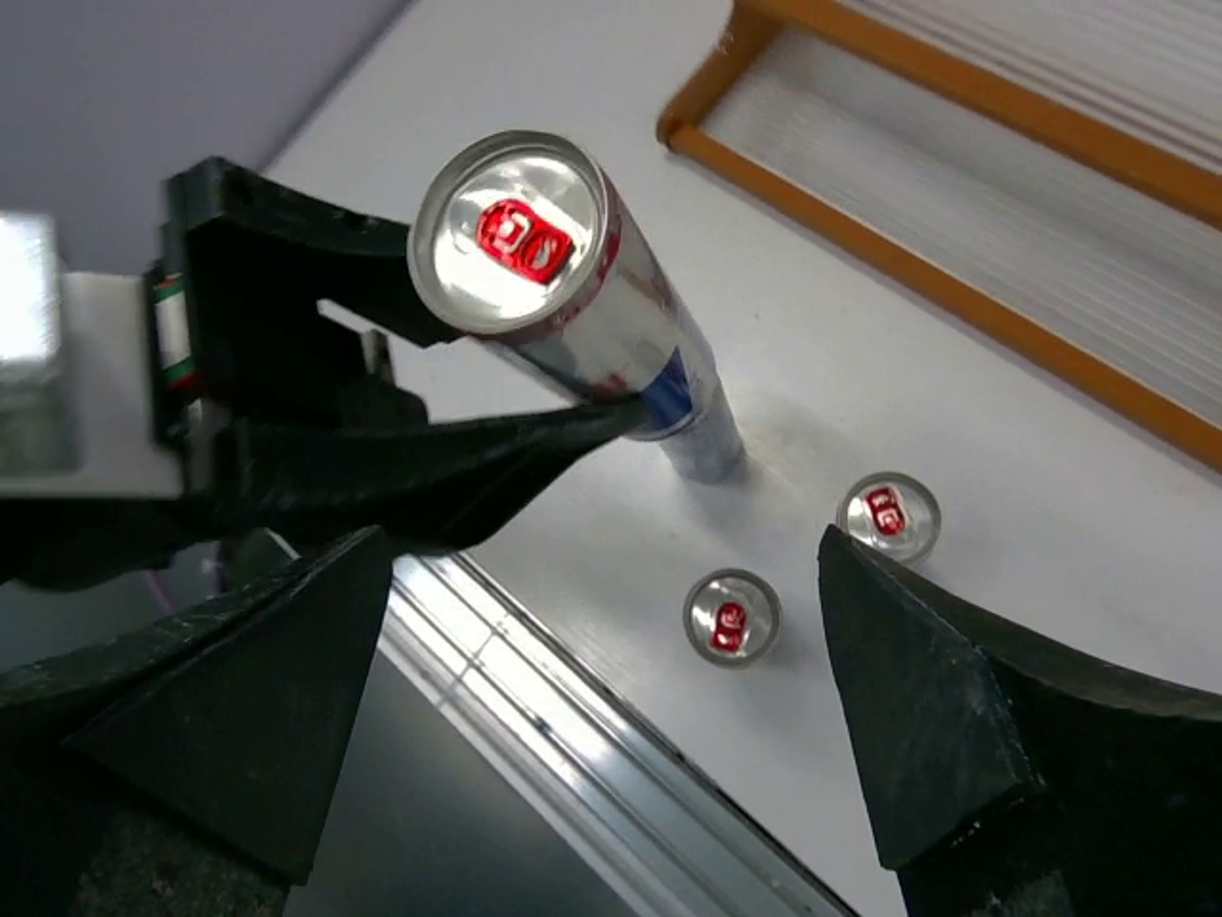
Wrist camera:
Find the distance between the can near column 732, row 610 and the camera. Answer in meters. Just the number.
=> 0.391
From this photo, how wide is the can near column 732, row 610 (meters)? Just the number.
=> 0.050
